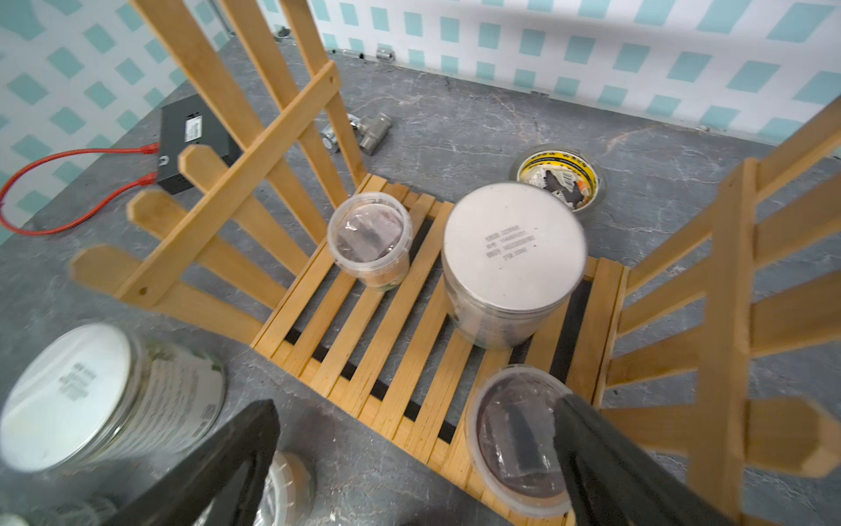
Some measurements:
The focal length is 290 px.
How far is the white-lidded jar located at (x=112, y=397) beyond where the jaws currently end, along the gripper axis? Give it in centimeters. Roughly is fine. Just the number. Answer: 7
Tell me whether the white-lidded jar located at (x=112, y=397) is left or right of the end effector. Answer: left
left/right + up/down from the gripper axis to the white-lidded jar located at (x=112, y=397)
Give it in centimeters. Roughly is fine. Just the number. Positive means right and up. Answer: (-20, -7)
